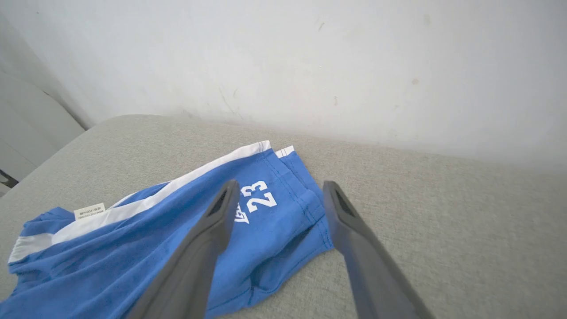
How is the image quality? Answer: Slightly soft, with even lighting
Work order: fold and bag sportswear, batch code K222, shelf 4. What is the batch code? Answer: K222
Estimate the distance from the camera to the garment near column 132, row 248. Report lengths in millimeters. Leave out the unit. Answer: 192
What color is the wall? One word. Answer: White
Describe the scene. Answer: A blue garment with white trim and a printed white 23 lies on a grayish-beige surface in front of a scuffed white wall. Two dark gripper fingers reach in from the bottom of the view.
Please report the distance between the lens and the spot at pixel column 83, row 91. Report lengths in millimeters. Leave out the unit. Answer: 736
